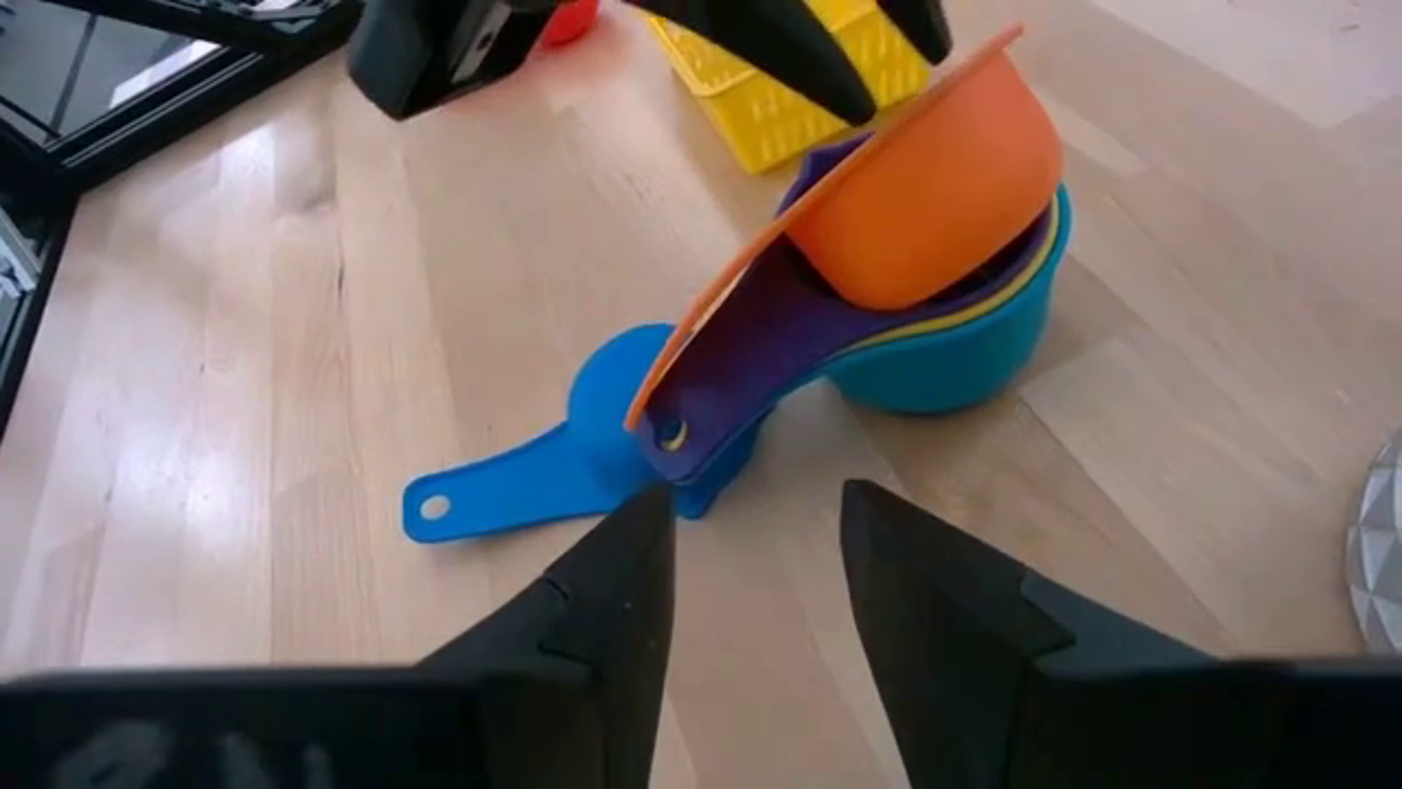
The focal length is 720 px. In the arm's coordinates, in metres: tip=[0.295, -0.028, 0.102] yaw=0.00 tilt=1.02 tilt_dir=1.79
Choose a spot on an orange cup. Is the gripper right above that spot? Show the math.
Orange cup: at (932, 187)
Going straight down, the gripper lands at: (871, 684)
Offset right in the picture ≈ 0.039 m
Offset up in the picture ≈ 0.085 m
Picture right, in the arm's axes = (cos(yaw), sin(yaw)) = (cos(0.00), sin(0.00)) = (1.000, 0.000)
Picture up, in the arm's axes = (-sin(yaw), cos(yaw)) = (0.000, 1.000)
Move = offset right * picture right + offset up * picture up = 0.039 * (1.000, 0.000) + 0.085 * (0.000, 1.000) = (0.039, 0.085) m
Target = tip + move = (0.295, -0.028) + (0.039, 0.085) = (0.334, 0.057) m
Distance to move = sqrt(0.039^2 + 0.085^2) = 0.094 m
Lined up (within 0.02 m)? 0.094 >= 0.02, so no
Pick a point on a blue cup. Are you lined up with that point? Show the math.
Blue cup: at (583, 428)
Going straight down, the gripper lands at: (871, 684)
Offset right in the picture ≈ -0.081 m
Offset up in the picture ≈ 0.083 m
Picture right, in the arm's axes = (cos(yaw), sin(yaw)) = (cos(0.00), sin(0.00)) = (1.000, 0.000)
Picture up, in the arm's axes = (-sin(yaw), cos(yaw)) = (0.000, 1.000)
Move = offset right * picture right + offset up * picture up = -0.081 * (1.000, 0.000) + 0.083 * (0.000, 1.000) = (-0.081, 0.083) m
Target = tip + move = (0.295, -0.028) + (-0.081, 0.083) = (0.214, 0.055) m
Distance to move = sqrt((-0.081)^2 + 0.083^2) = 0.116 m
Lined up (within 0.02 m)? 0.116 >= 0.02, so no
